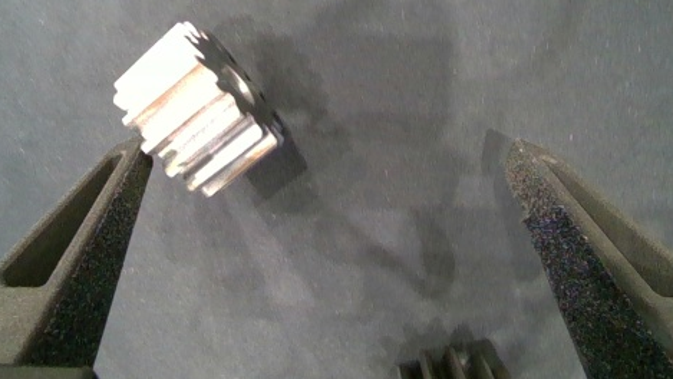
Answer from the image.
- the smaller gear at column 201, row 109 camera range: 10.6 cm
- more distant: the surface at column 23, row 372 or the surface at column 396, row 61: The surface at column 396, row 61
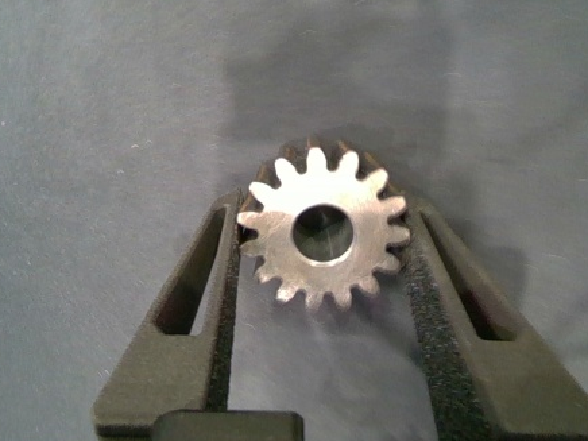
- the smaller gear at column 321, row 233 camera range: 12.4 cm
- more distant: the surface at column 294, row 426 or the surface at column 185, row 298: The surface at column 185, row 298
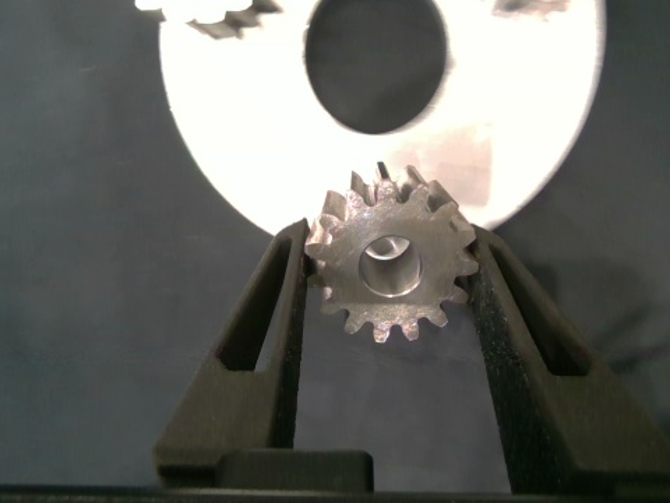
- the white round plate at column 237, row 168 camera range: 16.1 cm
- more distant: the surface at column 345, row 288 or the surface at column 627, row 168: The surface at column 627, row 168
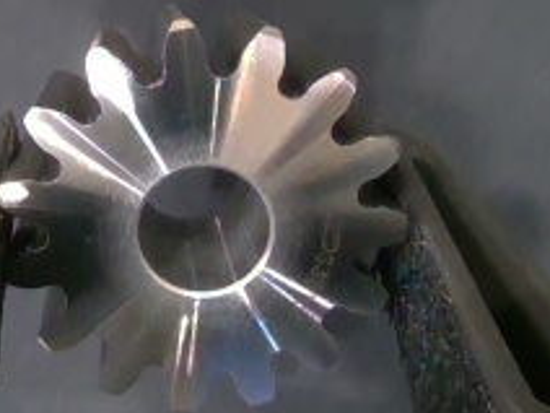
- the surface at column 214, row 253 camera range: 10.9 cm
- more distant: the surface at column 214, row 154 or the surface at column 538, row 89: The surface at column 538, row 89
